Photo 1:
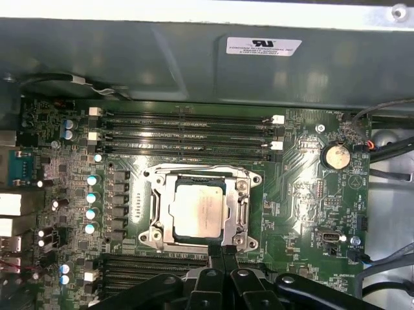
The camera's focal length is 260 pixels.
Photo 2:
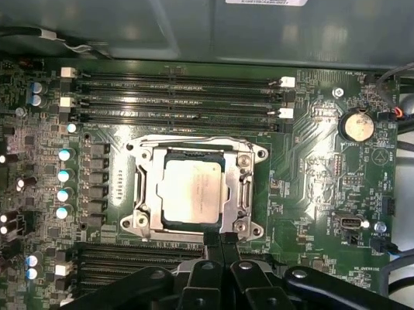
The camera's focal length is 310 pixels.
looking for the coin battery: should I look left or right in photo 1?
right

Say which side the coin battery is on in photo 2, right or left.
right

